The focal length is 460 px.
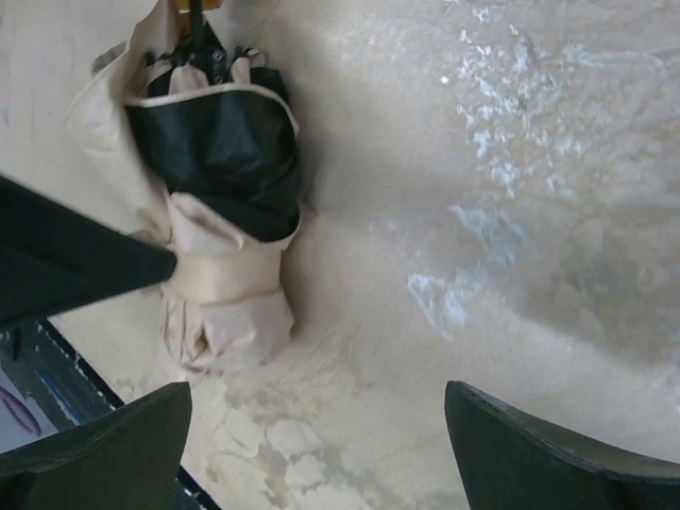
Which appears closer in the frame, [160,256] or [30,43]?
[160,256]

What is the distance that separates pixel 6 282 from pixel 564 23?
0.220m

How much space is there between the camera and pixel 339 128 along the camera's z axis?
208mm

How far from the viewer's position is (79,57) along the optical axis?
0.311m

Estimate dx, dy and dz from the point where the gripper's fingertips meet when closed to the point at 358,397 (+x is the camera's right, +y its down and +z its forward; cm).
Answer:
(1.7, 3.6, 9.3)

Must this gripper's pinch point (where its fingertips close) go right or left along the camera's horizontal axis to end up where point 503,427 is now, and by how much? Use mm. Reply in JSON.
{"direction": "right", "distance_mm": 43}

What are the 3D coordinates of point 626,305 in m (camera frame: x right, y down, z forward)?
(0.098, 0.017, 0.160)

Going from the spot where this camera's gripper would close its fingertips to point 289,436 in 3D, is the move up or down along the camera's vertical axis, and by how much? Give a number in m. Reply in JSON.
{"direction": "down", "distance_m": 0.072}

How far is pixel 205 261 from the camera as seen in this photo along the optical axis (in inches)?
7.67

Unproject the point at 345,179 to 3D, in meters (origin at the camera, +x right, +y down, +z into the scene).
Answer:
(0.002, -0.035, 0.212)

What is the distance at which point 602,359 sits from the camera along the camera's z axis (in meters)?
0.169

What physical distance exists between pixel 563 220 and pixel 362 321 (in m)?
0.101

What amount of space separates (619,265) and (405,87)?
10.2cm

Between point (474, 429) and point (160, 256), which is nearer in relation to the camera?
point (474, 429)

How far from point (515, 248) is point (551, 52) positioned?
0.223 feet

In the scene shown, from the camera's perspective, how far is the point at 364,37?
0.191 metres

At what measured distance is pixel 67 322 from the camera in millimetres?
421

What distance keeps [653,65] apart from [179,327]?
20.2 centimetres

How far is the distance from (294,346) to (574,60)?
18.4cm

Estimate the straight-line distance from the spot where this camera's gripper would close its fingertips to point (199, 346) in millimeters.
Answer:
82

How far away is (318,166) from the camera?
0.718 ft

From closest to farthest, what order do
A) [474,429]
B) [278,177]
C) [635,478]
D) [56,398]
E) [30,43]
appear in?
1. [635,478]
2. [474,429]
3. [278,177]
4. [30,43]
5. [56,398]

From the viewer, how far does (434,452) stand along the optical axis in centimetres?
21.9

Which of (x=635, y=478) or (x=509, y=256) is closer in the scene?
(x=635, y=478)

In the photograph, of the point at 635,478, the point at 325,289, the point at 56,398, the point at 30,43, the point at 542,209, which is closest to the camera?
the point at 635,478

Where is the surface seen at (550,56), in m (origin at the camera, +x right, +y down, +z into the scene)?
(0.070, -0.066, 0.156)

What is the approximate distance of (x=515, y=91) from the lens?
165mm
